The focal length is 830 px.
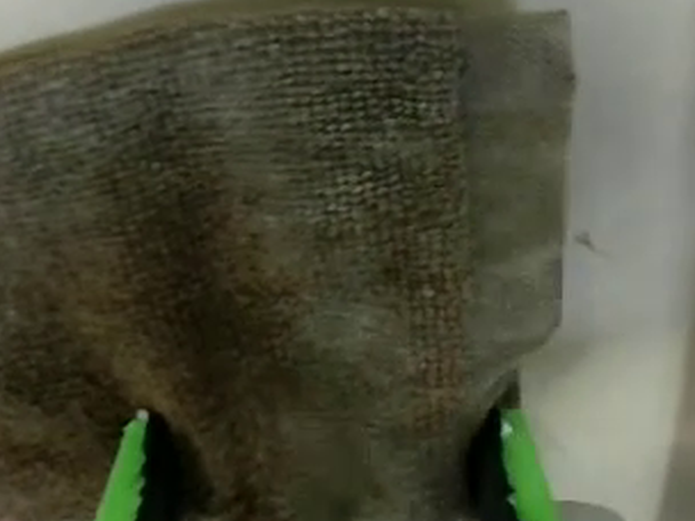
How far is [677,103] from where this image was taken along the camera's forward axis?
5.59 inches

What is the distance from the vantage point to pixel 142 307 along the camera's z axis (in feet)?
0.420

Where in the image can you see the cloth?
[138, 234]

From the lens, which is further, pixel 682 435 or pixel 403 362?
pixel 682 435

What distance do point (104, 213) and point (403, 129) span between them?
0.156ft

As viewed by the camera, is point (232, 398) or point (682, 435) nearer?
point (232, 398)

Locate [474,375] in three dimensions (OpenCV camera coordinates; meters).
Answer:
(0.021, 0.019, 0.137)

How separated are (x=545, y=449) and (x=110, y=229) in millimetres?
103

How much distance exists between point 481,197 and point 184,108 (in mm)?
47

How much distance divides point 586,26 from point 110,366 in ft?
0.321

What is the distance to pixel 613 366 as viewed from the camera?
0.543 ft

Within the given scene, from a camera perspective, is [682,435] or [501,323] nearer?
[501,323]

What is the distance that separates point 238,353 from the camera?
132 millimetres

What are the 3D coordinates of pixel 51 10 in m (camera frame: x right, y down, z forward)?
(-0.047, -0.040, 0.124)

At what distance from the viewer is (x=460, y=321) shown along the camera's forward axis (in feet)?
0.435

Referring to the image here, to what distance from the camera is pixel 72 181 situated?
0.125 metres

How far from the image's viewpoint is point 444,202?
12.4 centimetres

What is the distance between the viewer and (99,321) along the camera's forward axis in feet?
0.424
